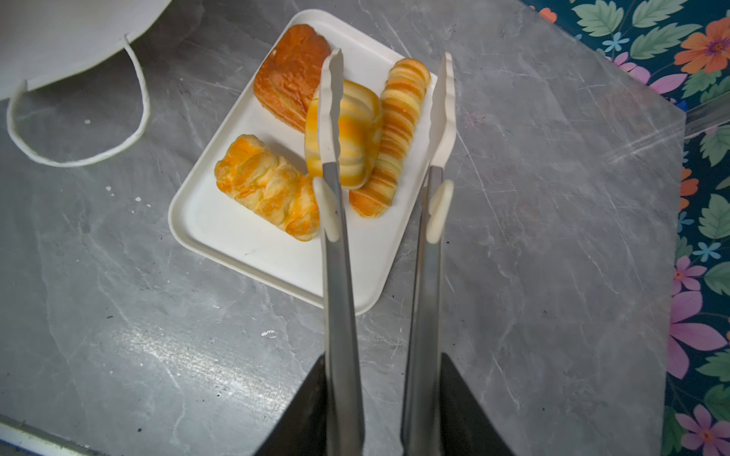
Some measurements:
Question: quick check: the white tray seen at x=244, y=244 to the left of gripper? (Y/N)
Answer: Y.

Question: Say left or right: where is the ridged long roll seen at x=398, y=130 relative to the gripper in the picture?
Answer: Right.

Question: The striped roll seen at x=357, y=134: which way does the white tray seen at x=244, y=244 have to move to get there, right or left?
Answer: Right.

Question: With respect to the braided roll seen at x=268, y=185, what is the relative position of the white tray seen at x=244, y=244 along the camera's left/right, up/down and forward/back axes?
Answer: Left: 3.7 cm, down: 5.3 cm, forward: 2.8 cm.

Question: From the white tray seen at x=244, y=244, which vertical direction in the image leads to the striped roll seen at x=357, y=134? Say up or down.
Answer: Up.

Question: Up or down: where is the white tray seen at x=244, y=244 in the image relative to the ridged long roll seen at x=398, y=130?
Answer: Down.

